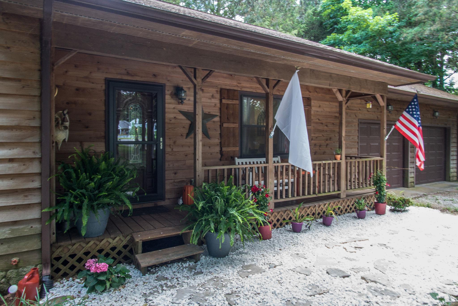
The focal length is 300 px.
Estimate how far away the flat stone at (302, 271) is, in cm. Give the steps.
Endpoints: (292, 268), (310, 274)
Actual size: about 21.3 cm
Apparent size = sqrt((310 - 292)^2 + (274 - 268)^2) = 19 px
Depth = focal length * actual size / apparent size = 300 * 21.3 / 19 = 336.3 cm
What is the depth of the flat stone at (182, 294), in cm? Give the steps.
Endpoints: (172, 301), (196, 287)
Actual size: about 27.0 cm
Apparent size = sqrt((196 - 172)^2 + (301 - 287)^2) = 28 px
Depth = focal length * actual size / apparent size = 300 * 27.0 / 28 = 289.3 cm
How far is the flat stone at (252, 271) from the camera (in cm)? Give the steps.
Endpoints: (240, 276), (264, 269)
Actual size: about 28.1 cm
Apparent size = sqrt((264 - 240)^2 + (276 - 269)^2) = 25 px
Depth = focal length * actual size / apparent size = 300 * 28.1 / 25 = 337.2 cm
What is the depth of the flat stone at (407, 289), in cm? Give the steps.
Endpoints: (401, 284), (414, 294)
Actual size: about 17.0 cm
Apparent size = sqrt((414 - 401)^2 + (294 - 284)^2) = 16 px
Depth = focal length * actual size / apparent size = 300 * 17.0 / 16 = 318.8 cm
